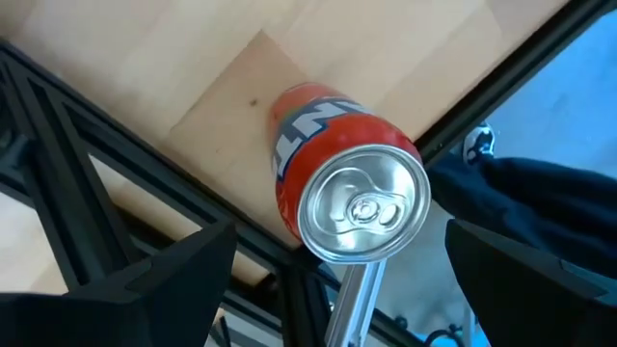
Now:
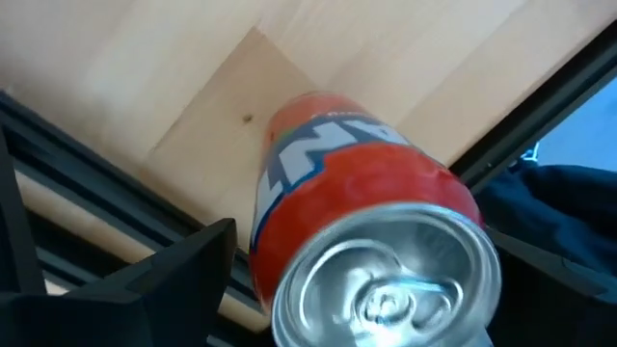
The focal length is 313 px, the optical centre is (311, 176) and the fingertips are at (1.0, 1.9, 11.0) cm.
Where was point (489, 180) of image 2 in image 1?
[443, 161]
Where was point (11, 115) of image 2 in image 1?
[66, 95]
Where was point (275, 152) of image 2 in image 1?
[288, 122]
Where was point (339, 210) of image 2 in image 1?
[338, 149]
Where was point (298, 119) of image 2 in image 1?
[302, 100]
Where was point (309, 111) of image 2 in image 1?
[310, 95]
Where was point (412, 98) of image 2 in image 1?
[383, 89]
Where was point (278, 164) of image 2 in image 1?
[293, 128]
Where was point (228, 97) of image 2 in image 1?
[238, 85]
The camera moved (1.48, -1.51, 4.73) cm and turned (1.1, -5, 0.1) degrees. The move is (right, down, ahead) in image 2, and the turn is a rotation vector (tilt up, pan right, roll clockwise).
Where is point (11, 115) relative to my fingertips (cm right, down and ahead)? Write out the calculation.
Match in image 1: (66, 95)
Lens distortion: small
Without the rotation = (66, 95) rotated by (-1.1, 5, -0.1) degrees = (108, 106)
Parallax in x = 108 - 11 = 97 px
Pixels from centre = 108 - 311 = -203 px
Depth = (focal length * move right - pixels from centre * move ahead) / parallax = (313 * 1.48 - (-203) * 4.73) / 97 = (463.24 - (-960.19)) / 97 = 1423.43 / 97 = 14.7 cm
Right of the camera ~ -14.3 cm
Down from the camera ~ -2.9 cm
From the fingertips = (right, down, depth) - fingertips = (-14.3, -2.9, 14.7) - (1.0, 1.9, 11.0) = (-15.3, -4.8, 3.7) cm
Between the fingers? no
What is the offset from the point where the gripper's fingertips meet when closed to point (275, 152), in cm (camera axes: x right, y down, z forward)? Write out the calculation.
Match in image 1: (288, 122)
Lens distortion: small
Without the rotation = (288, 122) rotated by (-1.1, 5, -0.1) degrees = (315, 128)
Parallax in x = 315 - 275 = 40 px
Pixels from centre = 315 - 311 = 4 px
Depth = (focal length * move right - pixels from centre * move ahead) / parallax = (313 * 1.48 - 4 * 4.73) / 40 = (463.24 - 18.92) / 40 = 444.32 / 40 = 11.1 cm
Right of the camera = (x - centre x) * depth / focal length = (275 - 311) * 11.1 / 313 = -1.3 cm
Down from the camera = (y - centre y) * depth / focal length = (152 - 176) * 11.1 / 313 = -0.9 cm
From the fingertips = (right, down, depth) - fingertips = (-1.3, -0.9, 11.1) - (1.0, 1.9, 11.0) = (-2.3, -2.8, 0.1) cm
Between the fingers? no
